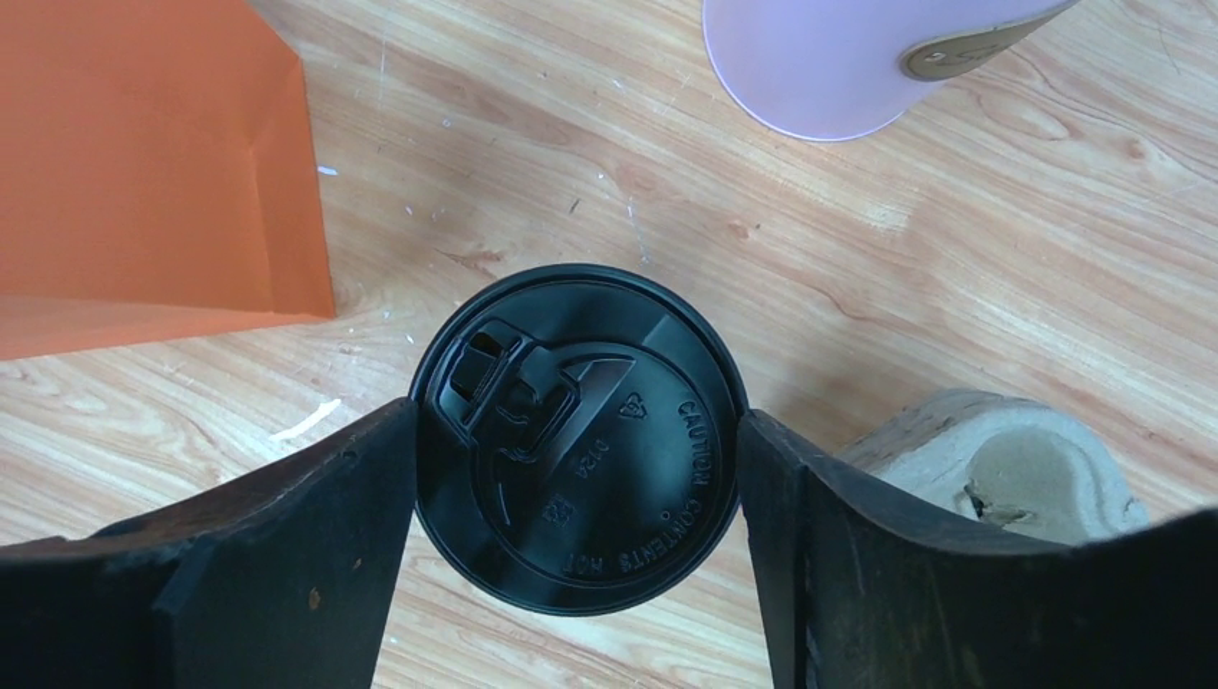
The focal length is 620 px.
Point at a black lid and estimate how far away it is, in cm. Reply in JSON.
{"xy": [576, 391], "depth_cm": 13.8}
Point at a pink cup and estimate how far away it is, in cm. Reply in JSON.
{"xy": [809, 56], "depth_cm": 20.8}
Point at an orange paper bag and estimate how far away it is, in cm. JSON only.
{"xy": [163, 237], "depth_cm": 15.6}
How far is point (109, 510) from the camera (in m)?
0.258
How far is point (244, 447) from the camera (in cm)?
26.0
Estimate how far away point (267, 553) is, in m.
0.080
